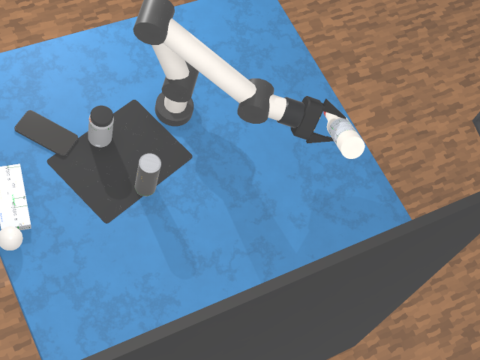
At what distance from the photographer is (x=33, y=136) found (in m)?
2.043

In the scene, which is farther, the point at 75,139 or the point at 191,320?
the point at 75,139

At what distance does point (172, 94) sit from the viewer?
2031mm

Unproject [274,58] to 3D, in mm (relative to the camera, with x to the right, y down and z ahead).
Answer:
(100, -348, 2318)

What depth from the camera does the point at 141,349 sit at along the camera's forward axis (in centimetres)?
135.4

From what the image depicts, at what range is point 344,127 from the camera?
201.2 cm

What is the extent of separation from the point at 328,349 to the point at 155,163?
0.932 meters

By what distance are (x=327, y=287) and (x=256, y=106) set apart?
524mm

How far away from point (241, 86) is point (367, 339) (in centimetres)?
120.4

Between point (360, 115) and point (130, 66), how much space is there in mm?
1262

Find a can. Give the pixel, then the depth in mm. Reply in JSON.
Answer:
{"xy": [148, 174], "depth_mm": 1929}

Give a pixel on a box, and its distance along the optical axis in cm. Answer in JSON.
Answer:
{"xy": [13, 199], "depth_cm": 193.8}

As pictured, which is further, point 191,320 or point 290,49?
point 290,49

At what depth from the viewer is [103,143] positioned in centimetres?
205.5

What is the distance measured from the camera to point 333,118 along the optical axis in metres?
2.074

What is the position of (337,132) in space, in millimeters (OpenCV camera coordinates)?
(243, -118, 2014)

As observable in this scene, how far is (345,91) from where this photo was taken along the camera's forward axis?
10.654 ft

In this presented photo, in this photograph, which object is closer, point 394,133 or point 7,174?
point 7,174

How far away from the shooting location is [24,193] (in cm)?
194.9
